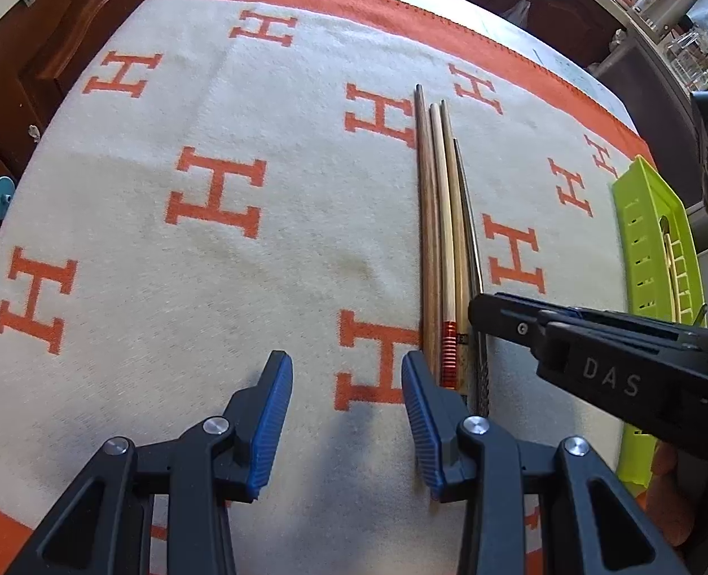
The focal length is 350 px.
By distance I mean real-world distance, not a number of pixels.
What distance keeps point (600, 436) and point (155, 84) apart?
370 mm

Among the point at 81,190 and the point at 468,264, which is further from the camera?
the point at 468,264

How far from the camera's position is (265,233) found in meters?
0.154

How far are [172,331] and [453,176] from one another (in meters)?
0.171

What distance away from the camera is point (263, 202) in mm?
158

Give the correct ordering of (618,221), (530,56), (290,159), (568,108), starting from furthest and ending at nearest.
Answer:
(530,56) → (568,108) → (618,221) → (290,159)

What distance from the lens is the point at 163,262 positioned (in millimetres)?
136

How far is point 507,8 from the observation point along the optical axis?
65.8 centimetres

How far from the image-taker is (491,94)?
24.3cm

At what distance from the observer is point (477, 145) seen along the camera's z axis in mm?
215

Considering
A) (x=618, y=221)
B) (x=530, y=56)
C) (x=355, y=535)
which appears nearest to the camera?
(x=355, y=535)

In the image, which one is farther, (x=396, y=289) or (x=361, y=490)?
(x=396, y=289)

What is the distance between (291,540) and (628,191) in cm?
37.2

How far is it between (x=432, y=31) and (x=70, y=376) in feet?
1.202

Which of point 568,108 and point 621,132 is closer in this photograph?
point 568,108

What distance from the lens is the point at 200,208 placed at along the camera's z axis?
0.484 feet

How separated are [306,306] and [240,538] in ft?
0.356

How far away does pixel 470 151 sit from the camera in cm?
21.1

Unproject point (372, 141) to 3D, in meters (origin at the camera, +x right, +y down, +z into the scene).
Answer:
(0.011, -0.084, 0.188)

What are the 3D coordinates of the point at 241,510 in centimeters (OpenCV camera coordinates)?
(-4.6, 9.3, 11.8)

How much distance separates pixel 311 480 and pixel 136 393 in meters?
0.081

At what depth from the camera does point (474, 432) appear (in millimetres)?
77

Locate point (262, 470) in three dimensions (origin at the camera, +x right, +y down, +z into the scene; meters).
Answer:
(-0.023, 0.046, 0.077)
